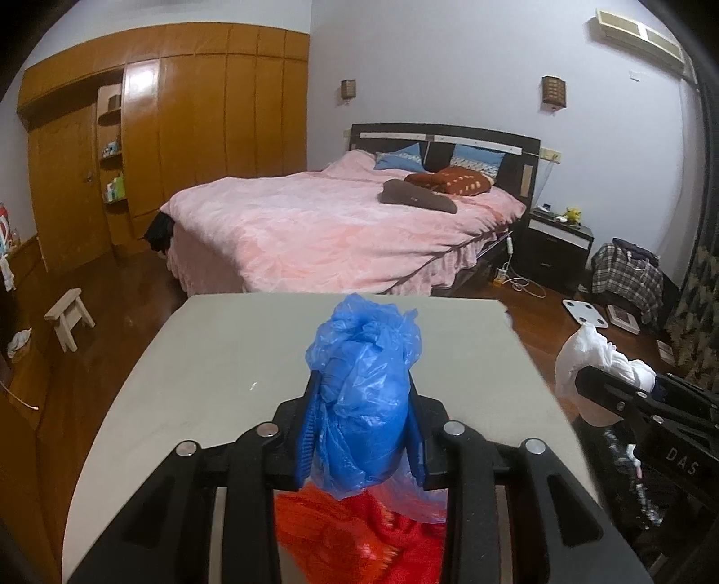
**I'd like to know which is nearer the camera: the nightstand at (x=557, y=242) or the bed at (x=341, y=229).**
the bed

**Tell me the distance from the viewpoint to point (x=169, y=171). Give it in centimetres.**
roughly 203.5 centimetres

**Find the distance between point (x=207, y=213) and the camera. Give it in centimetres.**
roughly 81.1 centimetres

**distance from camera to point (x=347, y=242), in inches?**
roughly 27.1 inches

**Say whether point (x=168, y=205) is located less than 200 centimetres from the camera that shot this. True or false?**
true

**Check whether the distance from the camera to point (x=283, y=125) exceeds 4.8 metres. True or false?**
false

